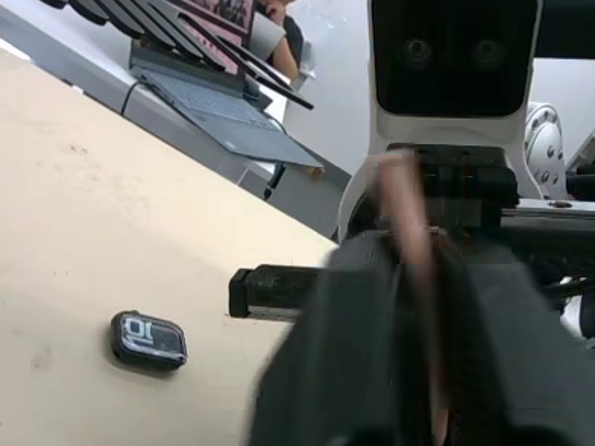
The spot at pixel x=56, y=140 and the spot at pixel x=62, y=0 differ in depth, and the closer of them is the spot at pixel x=62, y=0.
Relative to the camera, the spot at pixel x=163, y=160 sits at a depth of 61 cm.
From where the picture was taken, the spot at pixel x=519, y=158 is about 17 cm away.
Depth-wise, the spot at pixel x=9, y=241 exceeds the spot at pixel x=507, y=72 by 21 cm.
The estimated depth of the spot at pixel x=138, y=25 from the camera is 14 cm.
